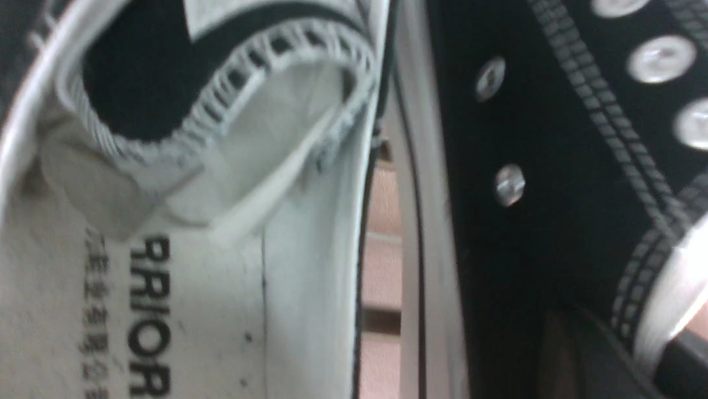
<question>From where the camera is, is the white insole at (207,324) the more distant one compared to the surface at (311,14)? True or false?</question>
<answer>true</answer>
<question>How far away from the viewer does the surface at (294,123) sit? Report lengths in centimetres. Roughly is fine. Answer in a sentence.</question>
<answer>In this image, the depth of the surface at (294,123) is roughly 10 cm.</answer>
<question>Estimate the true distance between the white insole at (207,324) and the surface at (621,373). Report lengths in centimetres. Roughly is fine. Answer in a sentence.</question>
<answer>As the crow flies, the white insole at (207,324) to the surface at (621,373) is 8 cm.</answer>
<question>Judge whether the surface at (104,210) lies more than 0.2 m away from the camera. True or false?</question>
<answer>false</answer>
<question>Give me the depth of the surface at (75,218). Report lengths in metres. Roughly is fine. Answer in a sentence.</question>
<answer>The z-distance from the camera to the surface at (75,218) is 0.12 m.</answer>
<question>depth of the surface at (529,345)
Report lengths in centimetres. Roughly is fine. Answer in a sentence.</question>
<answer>The surface at (529,345) has a depth from the camera of 11 cm.</answer>
